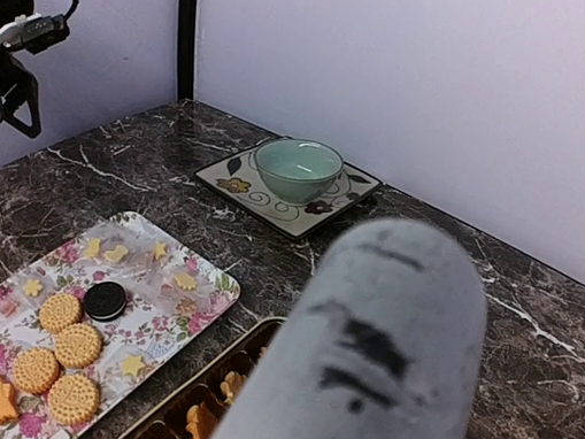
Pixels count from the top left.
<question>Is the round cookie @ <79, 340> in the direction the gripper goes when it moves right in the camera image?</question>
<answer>no</answer>
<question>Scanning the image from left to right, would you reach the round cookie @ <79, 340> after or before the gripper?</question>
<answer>before</answer>
